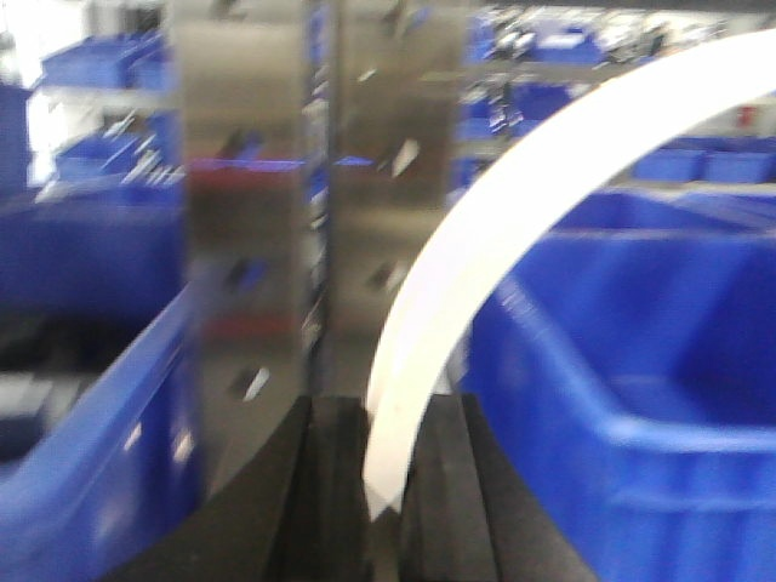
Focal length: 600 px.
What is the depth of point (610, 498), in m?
0.256
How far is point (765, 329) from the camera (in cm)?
60.7
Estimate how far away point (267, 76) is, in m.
0.222
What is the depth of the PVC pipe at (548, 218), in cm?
9.7
